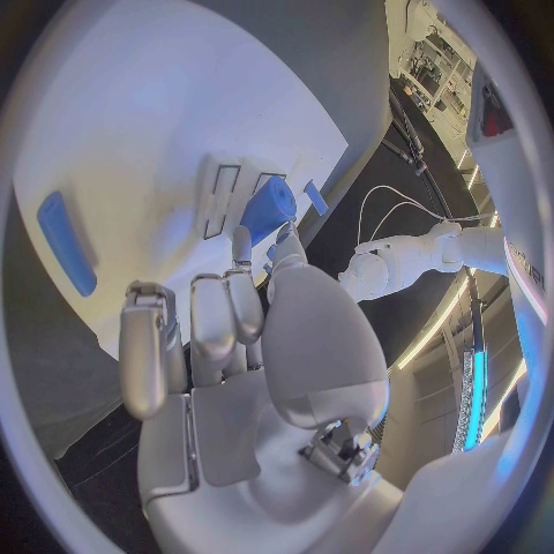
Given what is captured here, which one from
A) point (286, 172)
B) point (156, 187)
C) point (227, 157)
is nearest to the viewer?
point (156, 187)

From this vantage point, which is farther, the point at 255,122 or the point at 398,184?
the point at 398,184

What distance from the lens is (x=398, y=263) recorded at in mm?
292

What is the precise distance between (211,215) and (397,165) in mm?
746

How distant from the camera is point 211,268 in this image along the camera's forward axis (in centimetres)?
18.6

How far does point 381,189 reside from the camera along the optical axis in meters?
0.521

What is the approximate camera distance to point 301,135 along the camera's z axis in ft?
0.437

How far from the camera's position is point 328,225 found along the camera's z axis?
0.683 metres

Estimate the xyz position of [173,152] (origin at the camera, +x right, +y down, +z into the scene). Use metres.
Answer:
(-0.054, -0.054, 0.065)

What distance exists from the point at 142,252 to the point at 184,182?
5.0 centimetres

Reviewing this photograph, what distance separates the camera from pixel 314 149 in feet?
0.553

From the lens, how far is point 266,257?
0.316 meters

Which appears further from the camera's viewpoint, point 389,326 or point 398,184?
point 389,326

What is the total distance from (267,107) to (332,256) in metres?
0.702

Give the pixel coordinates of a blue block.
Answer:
[268, 210]

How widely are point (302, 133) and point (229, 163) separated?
0.095 meters

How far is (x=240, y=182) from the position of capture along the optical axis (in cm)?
10.6

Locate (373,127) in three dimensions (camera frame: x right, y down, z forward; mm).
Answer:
(252, -296, 267)
